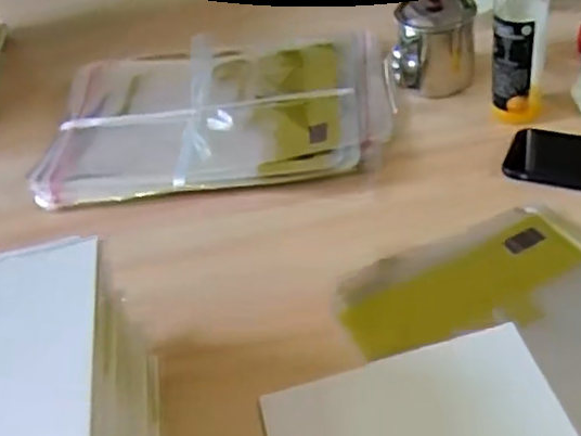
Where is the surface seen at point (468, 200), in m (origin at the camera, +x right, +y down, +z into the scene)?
(0.167, -0.017, 0.678)

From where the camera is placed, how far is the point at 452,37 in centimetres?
77.9

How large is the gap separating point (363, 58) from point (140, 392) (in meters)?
0.497

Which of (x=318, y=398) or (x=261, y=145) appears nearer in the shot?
(x=318, y=398)

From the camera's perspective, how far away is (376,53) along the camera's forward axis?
87.2 centimetres

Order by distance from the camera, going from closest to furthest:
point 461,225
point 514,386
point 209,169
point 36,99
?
point 514,386, point 461,225, point 209,169, point 36,99

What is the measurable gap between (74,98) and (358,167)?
0.393 meters

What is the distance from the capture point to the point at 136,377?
55.2cm

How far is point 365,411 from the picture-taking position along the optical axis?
0.526 m

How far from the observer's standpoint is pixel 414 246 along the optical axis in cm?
65.3

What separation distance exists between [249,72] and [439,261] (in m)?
0.361

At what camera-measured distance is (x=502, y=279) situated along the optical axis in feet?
1.969

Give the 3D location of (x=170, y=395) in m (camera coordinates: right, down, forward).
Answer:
(-0.092, 0.137, 0.568)

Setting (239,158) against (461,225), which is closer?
(461,225)

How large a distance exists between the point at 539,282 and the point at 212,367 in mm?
275

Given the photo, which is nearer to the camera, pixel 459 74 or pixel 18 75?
pixel 459 74

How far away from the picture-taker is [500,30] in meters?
0.697

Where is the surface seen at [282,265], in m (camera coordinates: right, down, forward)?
(-0.007, 0.042, 0.655)

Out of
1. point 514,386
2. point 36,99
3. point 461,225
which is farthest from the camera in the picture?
point 36,99

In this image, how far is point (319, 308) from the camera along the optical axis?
2.047ft

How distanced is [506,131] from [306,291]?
0.958 ft

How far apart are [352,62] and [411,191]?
229 millimetres

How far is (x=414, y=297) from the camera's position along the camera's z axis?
603 millimetres
